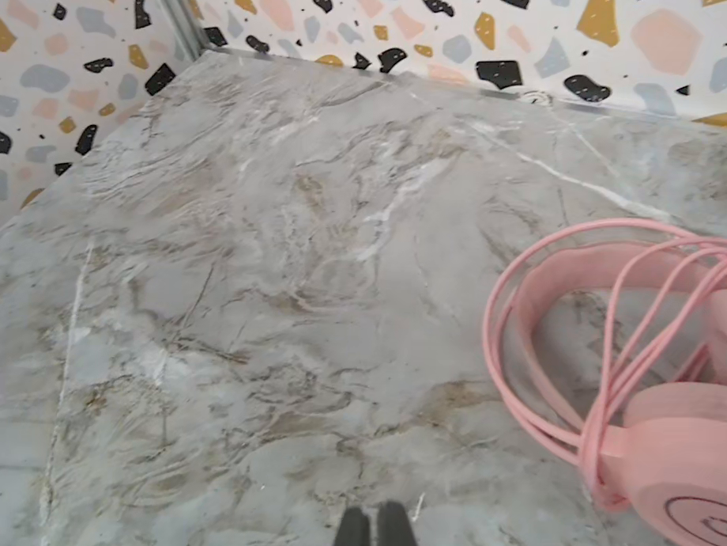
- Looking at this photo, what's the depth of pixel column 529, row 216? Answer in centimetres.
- The camera is 46.8 cm from pixel column 529, row 216.
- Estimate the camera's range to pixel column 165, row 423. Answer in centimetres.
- 43.7 cm, roughly.
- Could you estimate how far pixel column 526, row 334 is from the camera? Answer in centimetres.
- I'd estimate 35.8 cm.
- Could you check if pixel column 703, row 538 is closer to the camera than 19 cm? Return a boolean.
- false
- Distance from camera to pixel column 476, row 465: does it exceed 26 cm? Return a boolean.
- true
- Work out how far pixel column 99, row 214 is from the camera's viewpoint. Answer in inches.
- Close to 24.9 in.
